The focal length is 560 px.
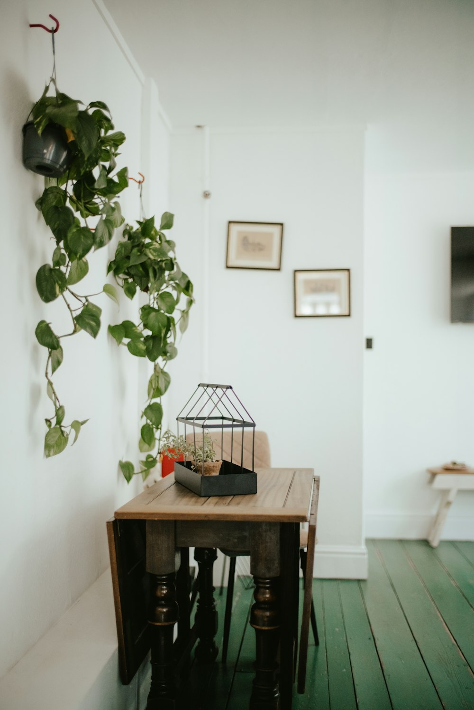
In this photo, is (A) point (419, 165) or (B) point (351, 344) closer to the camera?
(B) point (351, 344)

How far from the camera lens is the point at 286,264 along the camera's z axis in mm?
3539

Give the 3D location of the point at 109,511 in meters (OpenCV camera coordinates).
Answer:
(-0.56, 0.69, 2.45)

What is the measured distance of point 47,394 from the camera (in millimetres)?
1810

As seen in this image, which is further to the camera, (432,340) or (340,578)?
(432,340)

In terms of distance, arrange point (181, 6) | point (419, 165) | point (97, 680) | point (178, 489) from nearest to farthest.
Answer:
point (97, 680)
point (178, 489)
point (181, 6)
point (419, 165)

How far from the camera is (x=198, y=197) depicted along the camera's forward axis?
3561 mm

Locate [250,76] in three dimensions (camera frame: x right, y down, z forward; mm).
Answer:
(68, -1458, 2912)

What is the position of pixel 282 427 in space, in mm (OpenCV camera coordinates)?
(286, 460, 3523)

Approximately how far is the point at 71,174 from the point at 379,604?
261cm

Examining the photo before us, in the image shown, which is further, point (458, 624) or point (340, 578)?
point (340, 578)

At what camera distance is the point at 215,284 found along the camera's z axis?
3.56 meters

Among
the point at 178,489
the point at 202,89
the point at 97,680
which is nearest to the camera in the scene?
the point at 97,680

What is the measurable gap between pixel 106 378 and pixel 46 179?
92 centimetres

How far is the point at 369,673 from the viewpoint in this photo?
228 cm

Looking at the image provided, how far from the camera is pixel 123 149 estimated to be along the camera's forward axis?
8.73 feet

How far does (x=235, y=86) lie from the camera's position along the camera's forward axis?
303 centimetres

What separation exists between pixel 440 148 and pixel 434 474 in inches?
91.3

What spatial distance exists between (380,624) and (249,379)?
5.09 ft

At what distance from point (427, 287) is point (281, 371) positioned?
5.18 ft

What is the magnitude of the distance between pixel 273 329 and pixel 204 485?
1.84 metres

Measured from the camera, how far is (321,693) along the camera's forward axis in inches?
84.5

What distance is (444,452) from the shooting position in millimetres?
4281
